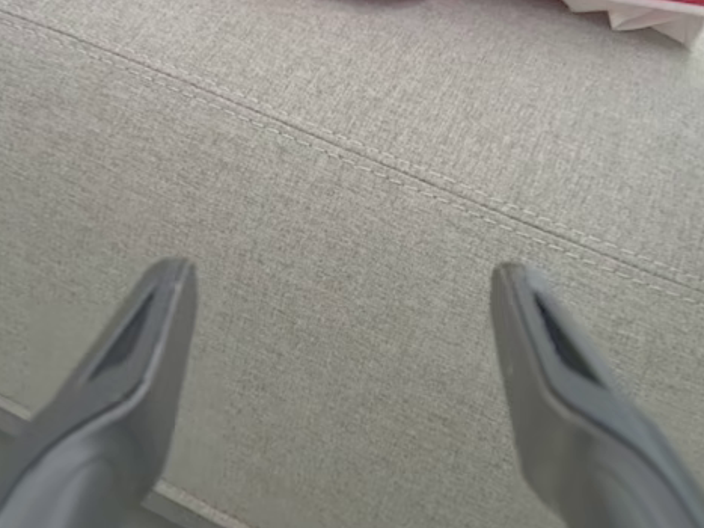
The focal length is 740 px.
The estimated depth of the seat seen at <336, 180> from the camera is 28.0cm.
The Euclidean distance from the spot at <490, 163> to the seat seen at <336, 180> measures 5.8cm.
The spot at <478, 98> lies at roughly 29.7cm from the camera.
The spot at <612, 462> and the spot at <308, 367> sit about 22.7cm from each other.
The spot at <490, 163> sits 28.1cm from the camera.
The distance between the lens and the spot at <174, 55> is 29.7cm.
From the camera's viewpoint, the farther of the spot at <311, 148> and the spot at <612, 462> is the spot at <311, 148>.
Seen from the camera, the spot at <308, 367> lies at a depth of 29.6cm.
